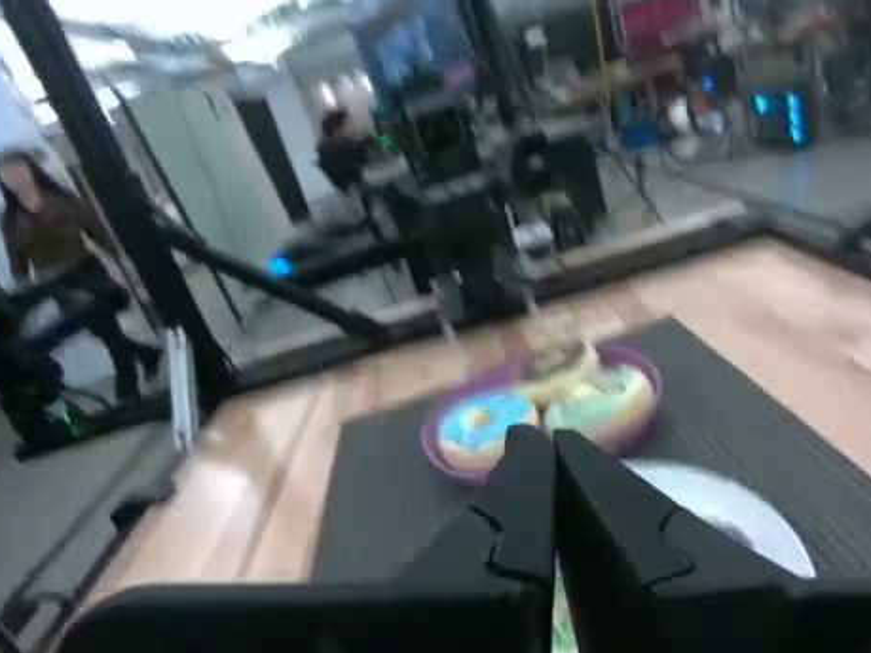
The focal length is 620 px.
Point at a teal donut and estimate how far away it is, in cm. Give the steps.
Position in the image: (475, 426)
Edges: (438, 437), (530, 401)
Apparent size = √((530 - 438)² + (437 - 401)²) = 99 px
Real size ≈ 7.7 cm
Depth = focal length · real size / apparent size = 620 · 7.7 / 99 = 48.2 cm
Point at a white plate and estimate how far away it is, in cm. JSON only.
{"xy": [710, 494], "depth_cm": 36.1}
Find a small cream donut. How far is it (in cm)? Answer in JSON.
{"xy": [562, 363], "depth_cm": 51.8}
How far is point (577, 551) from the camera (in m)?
0.09
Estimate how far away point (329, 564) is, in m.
0.43
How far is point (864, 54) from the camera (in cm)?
377.7
